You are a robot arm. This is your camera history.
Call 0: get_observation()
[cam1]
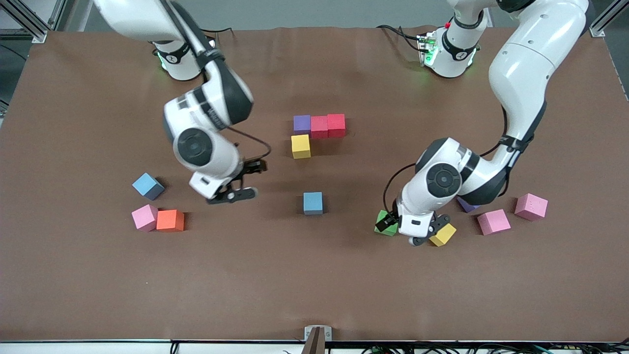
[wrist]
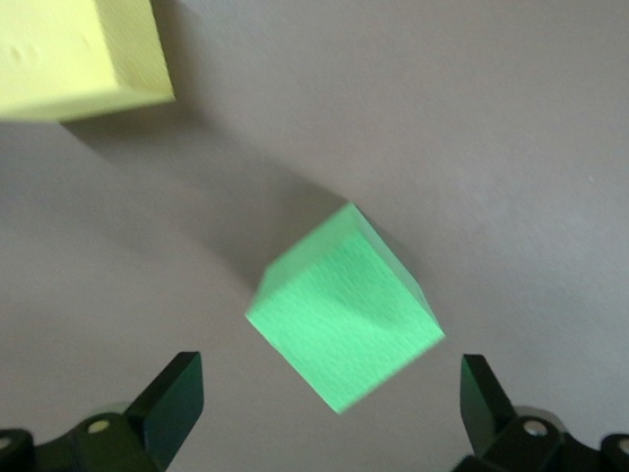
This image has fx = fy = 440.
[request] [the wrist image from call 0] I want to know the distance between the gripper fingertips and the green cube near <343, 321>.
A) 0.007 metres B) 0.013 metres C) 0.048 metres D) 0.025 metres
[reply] D
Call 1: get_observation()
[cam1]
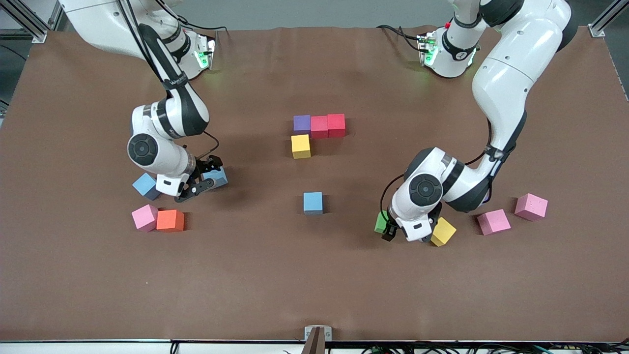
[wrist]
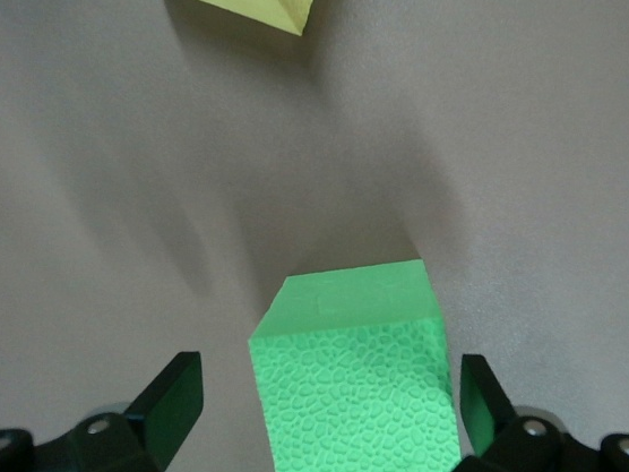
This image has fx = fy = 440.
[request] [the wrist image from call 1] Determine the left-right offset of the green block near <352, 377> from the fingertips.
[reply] 0.008 metres right
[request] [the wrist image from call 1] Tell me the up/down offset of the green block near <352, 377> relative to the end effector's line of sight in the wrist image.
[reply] 0.016 metres up
